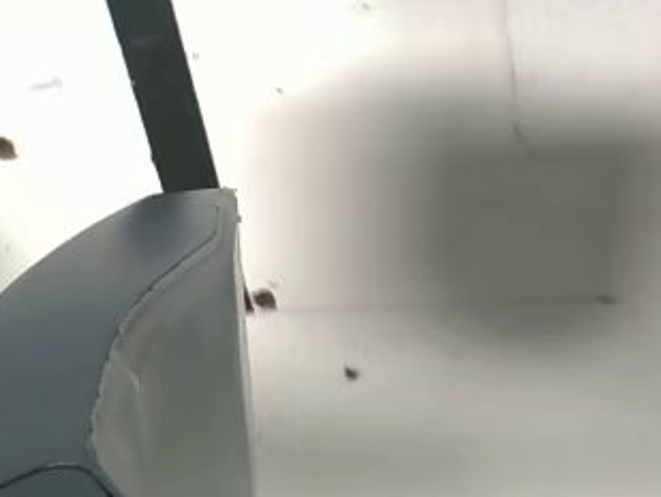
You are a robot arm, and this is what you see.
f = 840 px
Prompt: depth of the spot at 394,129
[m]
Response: 0.256

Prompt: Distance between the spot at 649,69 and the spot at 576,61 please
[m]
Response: 0.019

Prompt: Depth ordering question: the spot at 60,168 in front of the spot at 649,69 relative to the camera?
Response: No

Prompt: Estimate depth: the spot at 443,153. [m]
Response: 0.258

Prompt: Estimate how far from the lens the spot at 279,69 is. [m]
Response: 0.250

